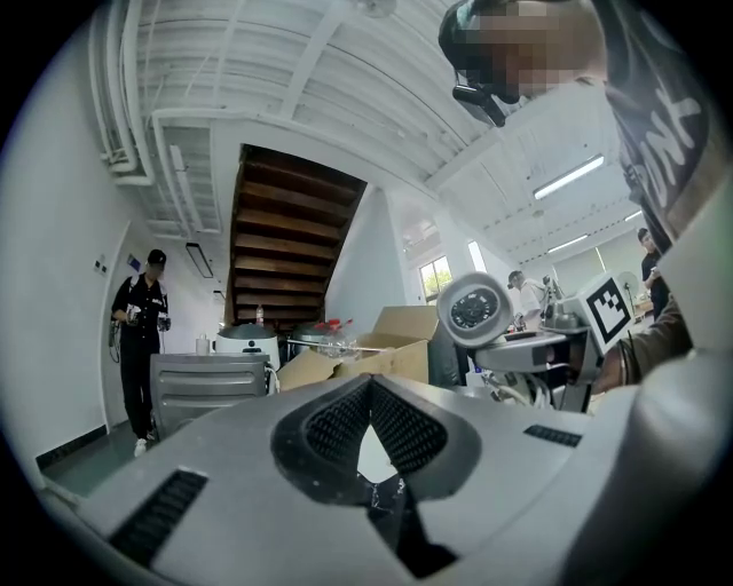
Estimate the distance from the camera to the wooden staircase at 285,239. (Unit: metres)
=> ~1.86 m
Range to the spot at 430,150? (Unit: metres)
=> ~1.48 m
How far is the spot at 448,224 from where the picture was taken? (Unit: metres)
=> ~1.95 m
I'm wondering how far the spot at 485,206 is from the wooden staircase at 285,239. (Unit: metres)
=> ~3.05 m
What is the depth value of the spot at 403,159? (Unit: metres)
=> ~1.58 m
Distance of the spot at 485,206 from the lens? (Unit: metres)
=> ~2.37 m
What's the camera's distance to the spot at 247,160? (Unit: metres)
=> ~1.13 m
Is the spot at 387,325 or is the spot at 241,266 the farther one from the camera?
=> the spot at 241,266
